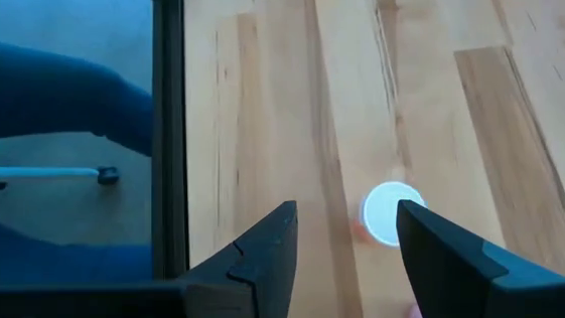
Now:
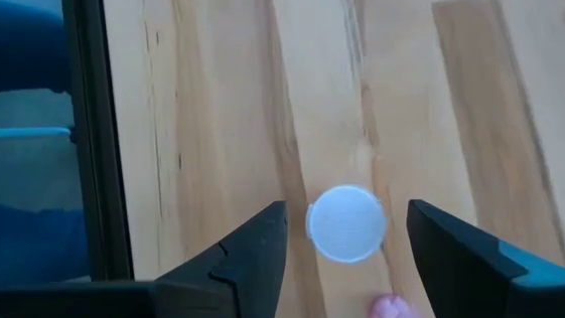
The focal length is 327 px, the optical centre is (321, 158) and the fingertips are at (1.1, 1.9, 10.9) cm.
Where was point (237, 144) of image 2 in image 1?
[288, 163]
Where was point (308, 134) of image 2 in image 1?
[350, 154]
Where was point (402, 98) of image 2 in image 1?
[431, 126]
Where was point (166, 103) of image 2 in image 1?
[229, 126]
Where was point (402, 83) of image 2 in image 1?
[430, 114]
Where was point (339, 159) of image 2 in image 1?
[377, 176]
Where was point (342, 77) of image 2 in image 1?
[379, 109]
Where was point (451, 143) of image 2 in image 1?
[475, 164]
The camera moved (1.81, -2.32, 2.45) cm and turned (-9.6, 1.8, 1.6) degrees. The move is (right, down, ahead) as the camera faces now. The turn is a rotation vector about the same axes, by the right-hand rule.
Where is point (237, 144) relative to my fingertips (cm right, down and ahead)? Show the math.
Match in image 1: (288, 163)
Lens distortion: small
Without the rotation = (288, 163) rotated by (9.6, -1.8, -1.6) degrees = (277, 109)
Shift in x = 277 − 237 = 40 px
Pixels from centre = 277 − 321 = -44 px
Depth = (focal length × move right − pixels from centre × move ahead) ÷ shift = (327 × 1.81 − (-44) × 2.45) ÷ 40 = (591.87 − (-107.8)) ÷ 40 = 699.67 ÷ 40 = 17.5 cm
Right of the camera = (x − centre x) × depth ÷ focal length = (237 − 321) × 17.5 ÷ 327 = -4.5 cm
Down from the camera = (y − centre y) × depth ÷ focal length = (144 − 158) × 17.5 ÷ 327 = -0.7 cm
Offset = (right, down, depth) − fingertips = (-4.5, -0.7, 17.5) − (1.1, 1.9, 10.9) = (-5.6, -2.6, 6.6) cm
If I closed now, would that point be between the fingertips? no
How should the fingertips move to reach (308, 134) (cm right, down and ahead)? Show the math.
Match in image 1: (350, 154)
Lens distortion: small
Without the rotation = (350, 154) rotated by (9.6, -1.8, -1.6) degrees = (339, 98)
Shift in y = 98 − 134 = -36 px
Pixels from centre = 98 − 158 = -60 px
Depth = (focal length × move down − pixels from centre × move ahead) ÷ shift = (327 × (-2.32) − (-60) × 2.45) ÷ (-36) = (-758.64 − (-147)) ÷ (-36) = -611.64 ÷ (-36) = 17.0 cm
Right of the camera = (x − centre x) × depth ÷ focal length = (308 − 321) × 17.0 ÷ 327 = -0.7 cm
Down from the camera = (y − centre y) × depth ÷ focal length = (134 − 158) × 17.0 ÷ 327 = -1.2 cm
Offset = (right, down, depth) − fingertips = (-0.7, -1.2, 17.0) − (1.1, 1.9, 10.9) = (-1.8, -3.1, 6.1) cm
If I closed now, would that point be between the fingertips? no
